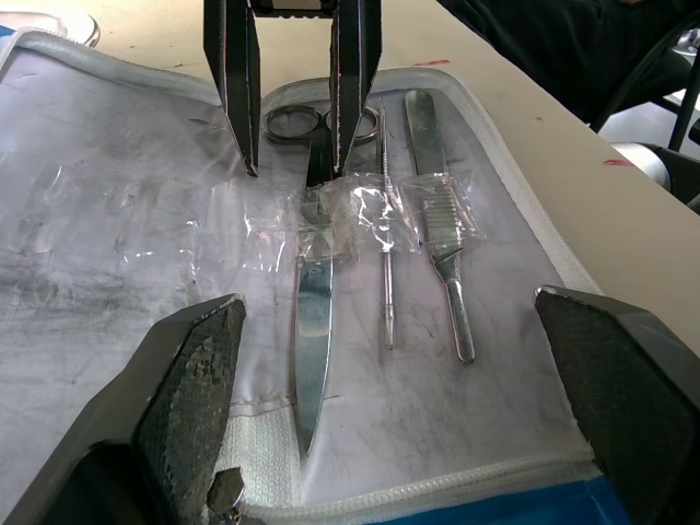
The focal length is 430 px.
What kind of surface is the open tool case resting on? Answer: It is resting on a beige tabletop.
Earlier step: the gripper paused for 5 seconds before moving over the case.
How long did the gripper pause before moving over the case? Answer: It paused for 5 seconds.
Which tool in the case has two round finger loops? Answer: A pair of scissors
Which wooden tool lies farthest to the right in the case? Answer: None is wooden; that tool is metal.
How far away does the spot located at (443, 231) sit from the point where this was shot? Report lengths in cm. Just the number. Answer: 12.0
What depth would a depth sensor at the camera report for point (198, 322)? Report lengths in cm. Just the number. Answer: 7.4
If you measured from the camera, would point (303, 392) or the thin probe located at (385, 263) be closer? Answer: point (303, 392)
